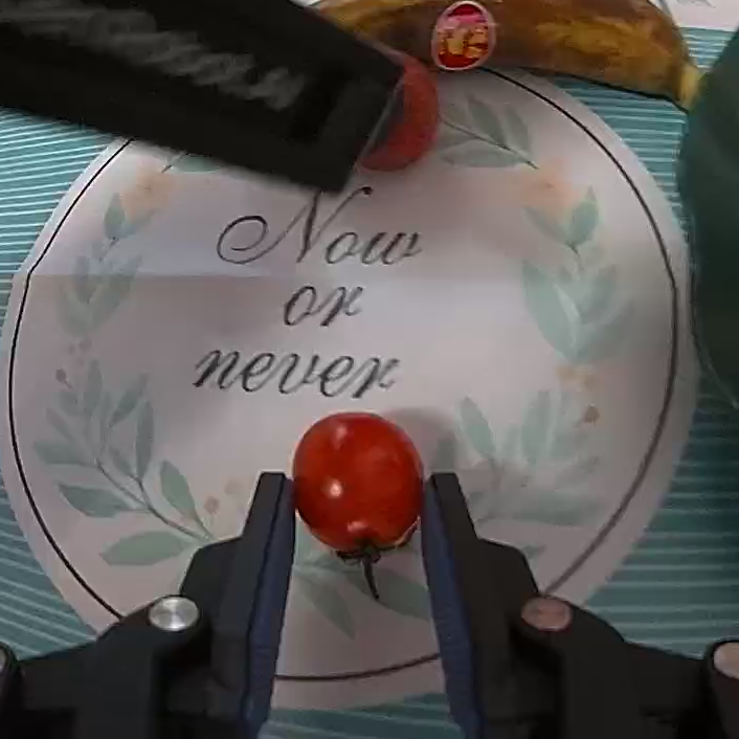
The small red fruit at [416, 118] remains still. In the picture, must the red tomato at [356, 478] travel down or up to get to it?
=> up
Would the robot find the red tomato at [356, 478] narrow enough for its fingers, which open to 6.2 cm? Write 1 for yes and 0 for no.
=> 1
